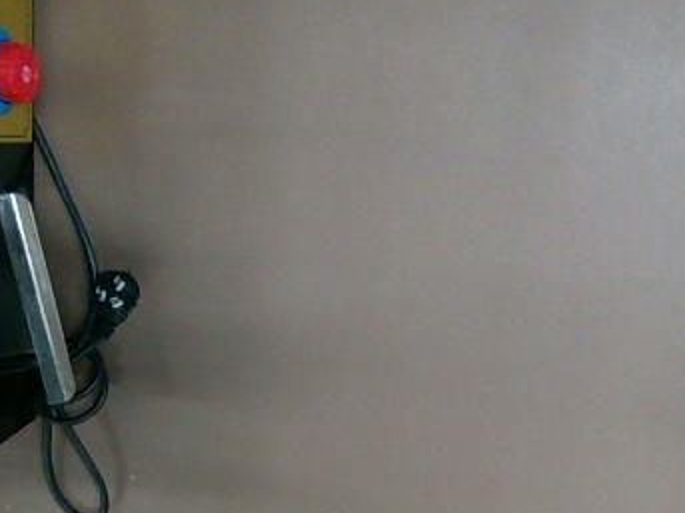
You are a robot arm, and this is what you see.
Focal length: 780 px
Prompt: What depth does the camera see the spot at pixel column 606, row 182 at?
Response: about 0.580 m

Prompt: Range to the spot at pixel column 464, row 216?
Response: about 0.597 m

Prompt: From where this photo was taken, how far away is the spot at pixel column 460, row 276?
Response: about 0.604 m

